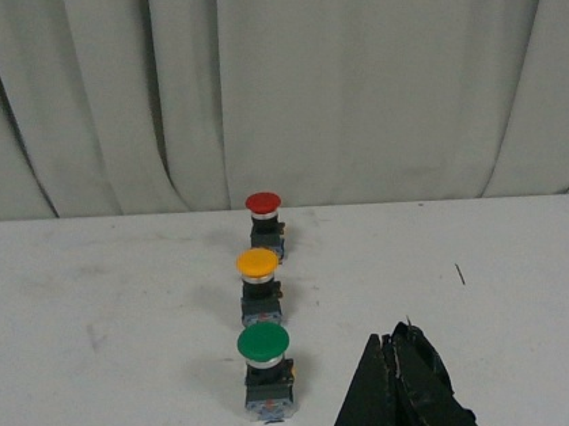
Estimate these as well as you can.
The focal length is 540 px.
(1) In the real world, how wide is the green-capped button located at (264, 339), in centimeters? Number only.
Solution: 3.7
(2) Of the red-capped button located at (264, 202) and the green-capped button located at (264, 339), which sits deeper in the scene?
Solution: red-capped button
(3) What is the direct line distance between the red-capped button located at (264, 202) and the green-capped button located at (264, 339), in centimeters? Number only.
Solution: 21.1
